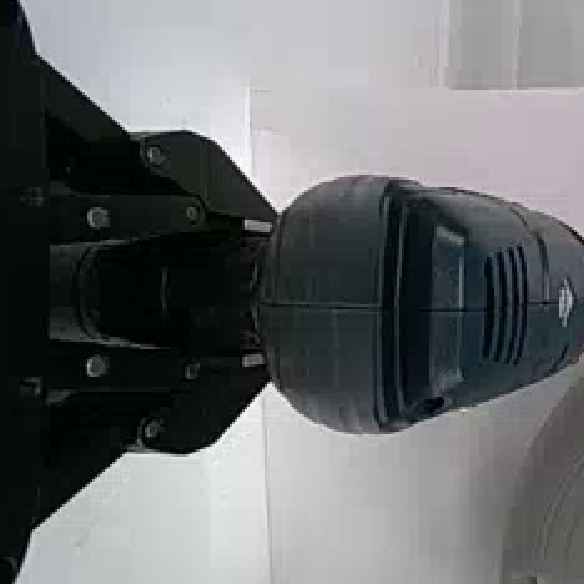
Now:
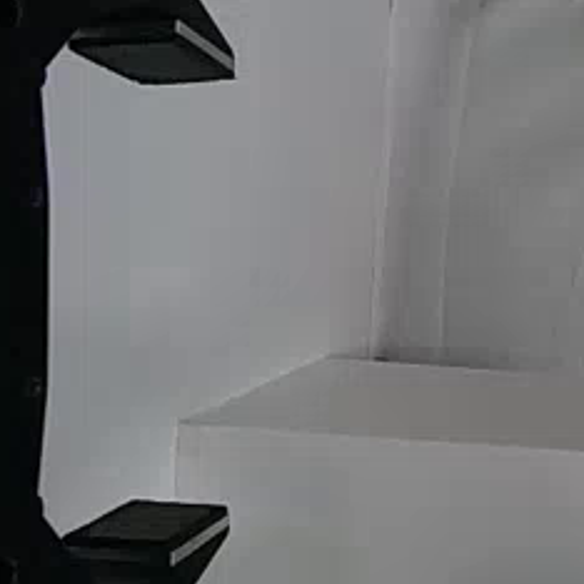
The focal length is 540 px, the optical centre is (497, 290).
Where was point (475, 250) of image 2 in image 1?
[549, 70]
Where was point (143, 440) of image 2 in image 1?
[210, 77]
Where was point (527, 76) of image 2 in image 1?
out of view
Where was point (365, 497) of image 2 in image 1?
[490, 167]
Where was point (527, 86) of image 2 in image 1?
out of view
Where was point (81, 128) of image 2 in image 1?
out of view
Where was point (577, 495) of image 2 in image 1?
out of view
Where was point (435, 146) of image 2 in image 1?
out of view
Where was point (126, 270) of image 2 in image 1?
out of view
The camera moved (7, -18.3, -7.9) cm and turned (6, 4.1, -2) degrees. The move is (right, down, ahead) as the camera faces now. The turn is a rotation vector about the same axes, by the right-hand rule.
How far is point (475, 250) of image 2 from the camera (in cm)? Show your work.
Same point in image 1: (549, 70)
Lens distortion: small
Without the rotation = (549, 70) rotated by (-6, -4.1, 2) degrees = (515, 135)
Shift in y = 135 − 250 = -115 px
Pixels from centre = 135 − 290 = -155 px
Depth = (focal length × move down − pixels from centre × move ahead) / shift = (540 × (-18.3) − (-155) × (-7.9)) / (-115) = (-9882 − 1224.5) / (-115) = -11106.5 / (-115) = 96.6 cm
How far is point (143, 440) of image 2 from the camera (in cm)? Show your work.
Same point in image 1: (210, 77)
Lens distortion: small
Without the rotation = (210, 77) rotated by (-6, -4.1, 2) degrees = (177, 122)
Shift in y = 122 − 440 = -318 px
Pixels from centre = 122 − 290 = -168 px
Depth = (focal length × move down − pixels from centre × move ahead) / shift = (540 × (-18.3) − (-168) × (-7.9)) / (-318) = (-9882 − 1327.2) / (-318) = -11209.2 / (-318) = 35.2 cm
